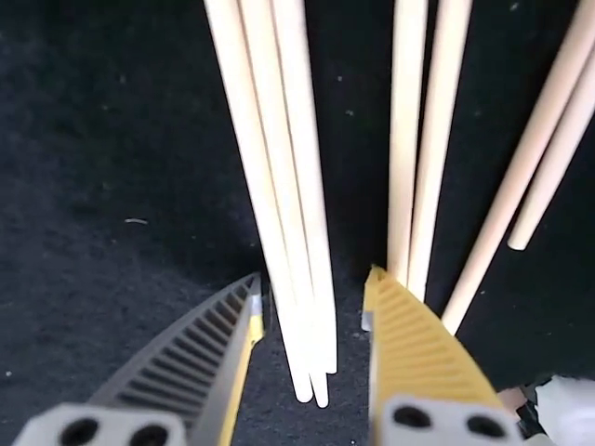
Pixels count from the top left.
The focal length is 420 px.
<question>Which is the far one, the surface at (120, 295) or the surface at (487, 351)?</question>
<answer>The surface at (487, 351)</answer>
<question>does the camera sit more than 0.25 metres from the surface at (414, 175)
Answer yes or no.</question>
<answer>No</answer>
<question>Need depth of the surface at (74, 428) from the camera.</question>
<answer>Around 0.071 metres</answer>
<question>camera to the surface at (536, 140) distance pls</question>
<answer>Around 0.101 metres</answer>
<question>What depth would a depth sensor at the camera report for the surface at (19, 21)?</question>
<answer>Around 0.076 metres</answer>
<question>Under 0.3 metres from the camera, the surface at (427, 263)? Answer yes or no.</question>
<answer>Yes</answer>
